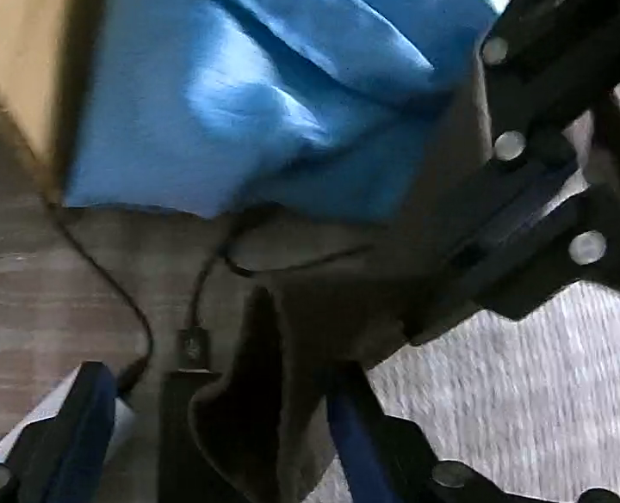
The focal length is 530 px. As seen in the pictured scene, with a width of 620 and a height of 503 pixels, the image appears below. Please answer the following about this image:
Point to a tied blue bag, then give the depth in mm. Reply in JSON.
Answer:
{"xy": [274, 39], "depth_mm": 247}

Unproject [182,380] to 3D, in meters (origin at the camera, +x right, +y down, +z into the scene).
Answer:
(-0.048, 0.050, 0.194)

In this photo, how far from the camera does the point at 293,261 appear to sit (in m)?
0.260

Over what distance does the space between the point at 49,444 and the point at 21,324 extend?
6.24 inches

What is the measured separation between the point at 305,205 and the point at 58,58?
14.2 cm

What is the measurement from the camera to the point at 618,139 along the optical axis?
0.356 m

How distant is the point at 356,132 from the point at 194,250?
98 mm

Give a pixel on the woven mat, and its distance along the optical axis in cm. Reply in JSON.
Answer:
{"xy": [505, 426], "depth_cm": 25.3}

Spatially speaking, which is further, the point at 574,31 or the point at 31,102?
the point at 31,102

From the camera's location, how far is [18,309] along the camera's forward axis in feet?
0.713

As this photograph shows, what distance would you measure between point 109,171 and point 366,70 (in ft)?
0.448

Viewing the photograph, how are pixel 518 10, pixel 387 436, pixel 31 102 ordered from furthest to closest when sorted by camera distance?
pixel 31 102 > pixel 518 10 > pixel 387 436

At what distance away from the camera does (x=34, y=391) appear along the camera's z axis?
205 millimetres

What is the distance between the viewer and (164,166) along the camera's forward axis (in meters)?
0.211

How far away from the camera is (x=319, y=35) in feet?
0.828

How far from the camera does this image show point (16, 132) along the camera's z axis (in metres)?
0.180

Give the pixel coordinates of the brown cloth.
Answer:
[274,426]

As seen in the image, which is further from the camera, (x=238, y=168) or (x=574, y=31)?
(x=238, y=168)

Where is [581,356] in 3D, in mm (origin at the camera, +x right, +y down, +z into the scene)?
(165, 63, 282)

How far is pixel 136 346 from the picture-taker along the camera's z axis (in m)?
0.225

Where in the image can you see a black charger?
[204, 477]
